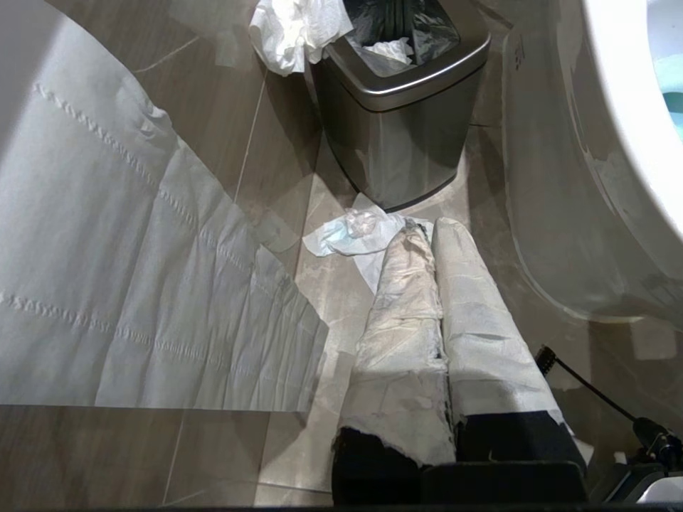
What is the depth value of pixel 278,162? ~63 cm
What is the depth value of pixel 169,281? ~19 cm
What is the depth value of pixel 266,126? ~57 cm
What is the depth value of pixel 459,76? ~50 cm
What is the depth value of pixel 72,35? ~13 cm
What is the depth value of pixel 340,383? ~70 cm
